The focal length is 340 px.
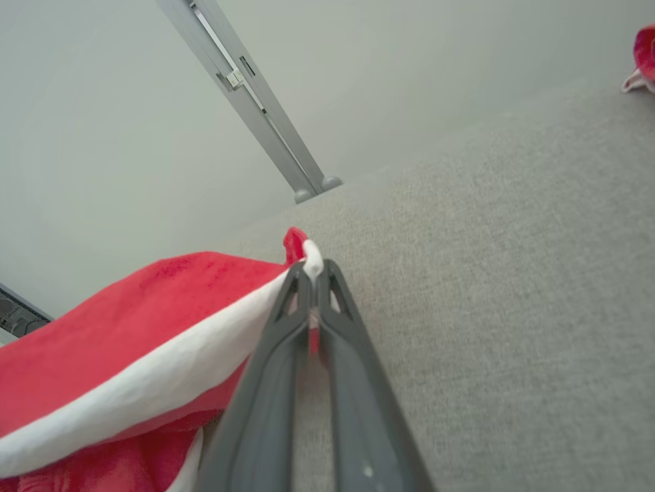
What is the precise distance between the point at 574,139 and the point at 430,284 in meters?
0.135

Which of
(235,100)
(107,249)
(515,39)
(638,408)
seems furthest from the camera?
(107,249)

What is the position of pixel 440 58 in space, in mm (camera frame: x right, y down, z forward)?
(178, -297, 543)

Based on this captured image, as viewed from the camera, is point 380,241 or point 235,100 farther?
point 235,100

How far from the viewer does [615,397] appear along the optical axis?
11.7 cm

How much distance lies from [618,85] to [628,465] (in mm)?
247

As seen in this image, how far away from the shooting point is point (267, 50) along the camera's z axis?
1.791 feet

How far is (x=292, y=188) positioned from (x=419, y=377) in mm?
603

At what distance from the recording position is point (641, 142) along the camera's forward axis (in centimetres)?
18.8

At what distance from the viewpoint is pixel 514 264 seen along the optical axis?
0.564 feet

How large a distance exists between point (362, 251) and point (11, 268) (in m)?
1.244

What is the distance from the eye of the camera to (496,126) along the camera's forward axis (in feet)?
0.922

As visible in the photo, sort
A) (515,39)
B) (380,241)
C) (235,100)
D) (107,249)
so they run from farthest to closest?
1. (107,249)
2. (235,100)
3. (515,39)
4. (380,241)

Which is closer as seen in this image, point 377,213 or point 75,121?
point 377,213

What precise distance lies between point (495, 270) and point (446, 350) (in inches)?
1.92

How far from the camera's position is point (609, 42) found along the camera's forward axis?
514mm

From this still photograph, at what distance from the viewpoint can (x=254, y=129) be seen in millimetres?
636

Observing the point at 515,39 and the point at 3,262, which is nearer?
the point at 515,39

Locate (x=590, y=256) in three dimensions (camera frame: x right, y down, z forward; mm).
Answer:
(116, 5, 156)

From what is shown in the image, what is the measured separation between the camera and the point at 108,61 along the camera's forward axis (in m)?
0.564

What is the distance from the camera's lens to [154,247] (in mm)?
861

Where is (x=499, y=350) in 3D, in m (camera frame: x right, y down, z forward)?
(0.071, 0.043, 0.146)

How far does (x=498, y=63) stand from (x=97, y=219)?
0.920 metres
